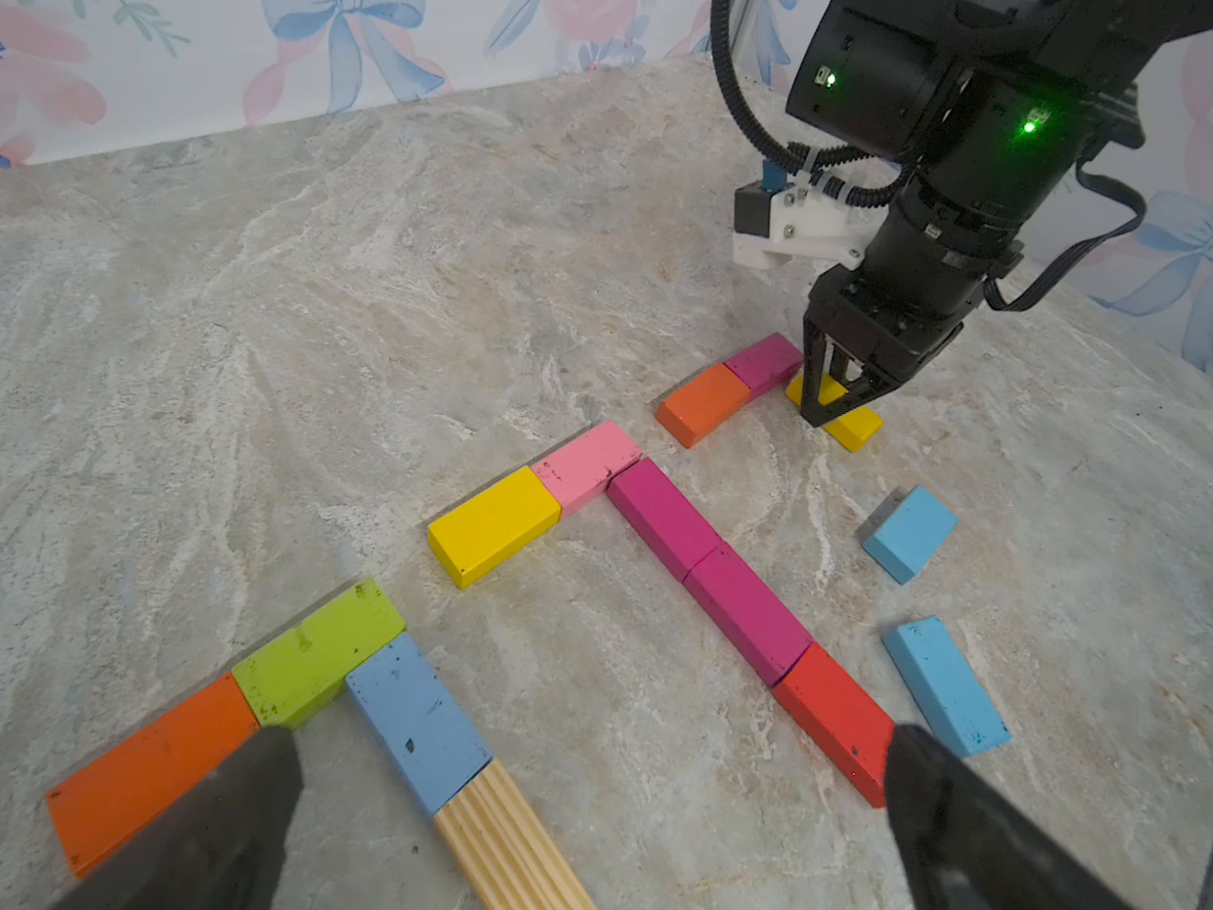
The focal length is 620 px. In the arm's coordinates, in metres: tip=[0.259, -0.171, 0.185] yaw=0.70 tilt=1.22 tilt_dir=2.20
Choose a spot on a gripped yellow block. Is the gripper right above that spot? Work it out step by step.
Gripped yellow block: at (858, 427)
Spot straight below the gripper: (510, 889)
Offset right in the image ≈ 0.205 m
Offset up in the image ≈ 0.228 m
Image right, in the arm's axes = (cos(yaw), sin(yaw)) = (cos(0.70), sin(0.70)) = (0.765, 0.644)
Image up, in the arm's axes = (-sin(yaw), cos(yaw)) = (-0.644, 0.765)
Move = offset right × image right + offset up × image up = 0.205 × (0.765, 0.644) + 0.228 × (-0.644, 0.765) = (0.010, 0.306) m
Target = tip + move = (0.259, -0.171) + (0.010, 0.306) = (0.269, 0.135) m
Length of the move = √(0.010² + 0.306²) = 0.306 m
Lined up (within 0.02 m)? 0.306 ≥ 0.02, so no
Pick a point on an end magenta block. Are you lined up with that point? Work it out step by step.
End magenta block: at (765, 361)
Spot straight below the gripper: (510, 889)
Offset right in the image ≈ 0.149 m
Offset up in the image ≈ 0.272 m
Image right, in the arm's axes = (cos(yaw), sin(yaw)) = (cos(0.70), sin(0.70)) = (0.765, 0.644)
Image up, in the arm's axes = (-sin(yaw), cos(yaw)) = (-0.644, 0.765)
Move = offset right × image right + offset up × image up = 0.149 × (0.765, 0.644) + 0.272 × (-0.644, 0.765) = (-0.061, 0.304) m
Target = tip + move = (0.259, -0.171) + (-0.061, 0.304) = (0.198, 0.133) m
Length of the move = √((-0.061)² + 0.304²) = 0.310 m
Lined up (within 0.02 m)? 0.310 ≥ 0.02, so no
